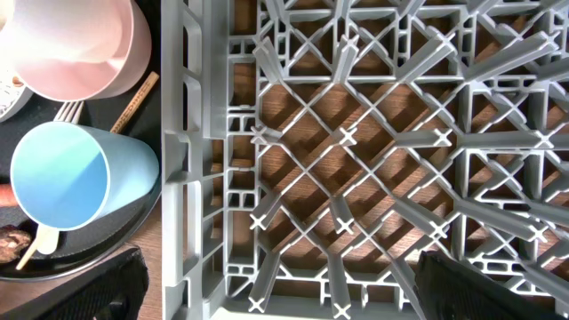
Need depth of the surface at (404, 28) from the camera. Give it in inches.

In this image, the depth of the surface at (404, 28) is roughly 9.3 inches.

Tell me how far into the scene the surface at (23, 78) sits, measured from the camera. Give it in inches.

In this image, the depth of the surface at (23, 78) is roughly 9.4 inches.

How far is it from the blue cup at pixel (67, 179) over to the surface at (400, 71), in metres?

Between the blue cup at pixel (67, 179) and the surface at (400, 71), the distance is 0.286 metres.

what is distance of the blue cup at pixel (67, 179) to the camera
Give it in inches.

The distance from the camera to the blue cup at pixel (67, 179) is 9.4 inches.

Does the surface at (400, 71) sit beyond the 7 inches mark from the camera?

yes

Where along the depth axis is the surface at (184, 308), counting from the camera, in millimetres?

The z-distance from the camera to the surface at (184, 308) is 196 millimetres.

